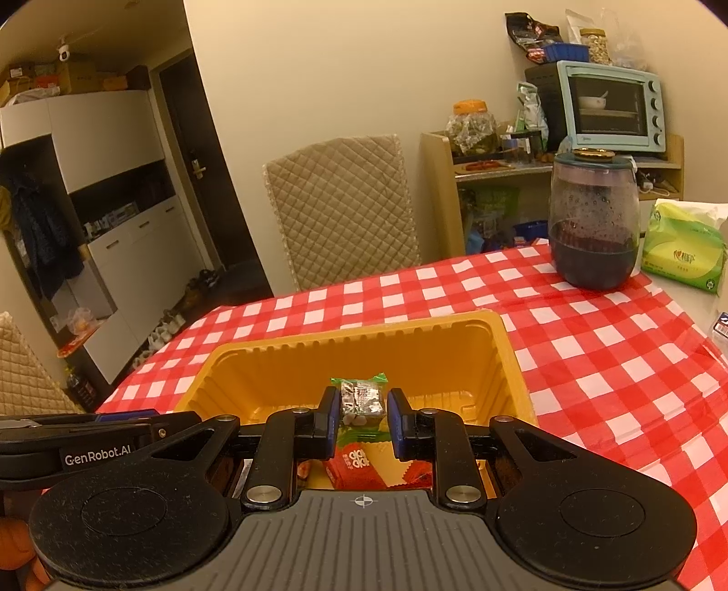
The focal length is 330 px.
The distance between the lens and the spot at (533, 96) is 0.8 m.
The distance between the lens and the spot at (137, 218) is 2.1 m.
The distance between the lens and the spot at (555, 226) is 0.4 m.
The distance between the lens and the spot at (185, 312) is 2.5 m.
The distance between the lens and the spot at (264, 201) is 1.2 m.
